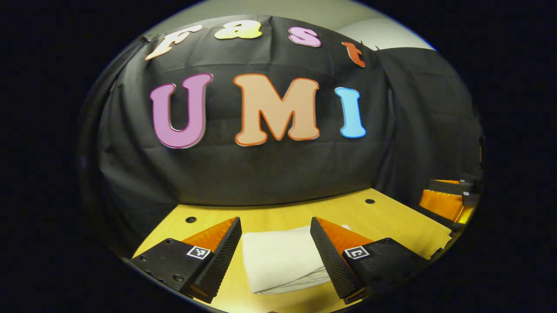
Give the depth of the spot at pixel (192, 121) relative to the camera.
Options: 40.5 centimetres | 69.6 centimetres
40.5 centimetres
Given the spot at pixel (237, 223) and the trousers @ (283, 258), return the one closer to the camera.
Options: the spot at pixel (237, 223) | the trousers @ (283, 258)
the spot at pixel (237, 223)
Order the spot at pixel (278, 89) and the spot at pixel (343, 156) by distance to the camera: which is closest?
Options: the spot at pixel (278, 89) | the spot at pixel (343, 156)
the spot at pixel (278, 89)
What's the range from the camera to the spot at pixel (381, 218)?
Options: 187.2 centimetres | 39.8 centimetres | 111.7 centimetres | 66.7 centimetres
39.8 centimetres
